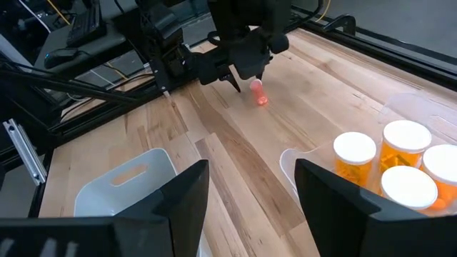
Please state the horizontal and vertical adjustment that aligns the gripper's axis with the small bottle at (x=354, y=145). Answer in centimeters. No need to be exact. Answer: right by 13 centimeters, down by 6 centimeters
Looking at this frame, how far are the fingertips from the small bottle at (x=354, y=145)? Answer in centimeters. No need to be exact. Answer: 21 centimeters
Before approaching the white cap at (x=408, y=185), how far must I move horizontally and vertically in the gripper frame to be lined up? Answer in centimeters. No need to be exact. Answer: right by 13 centimeters, down by 5 centimeters
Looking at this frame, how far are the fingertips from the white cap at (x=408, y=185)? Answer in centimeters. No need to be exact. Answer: 15 centimeters
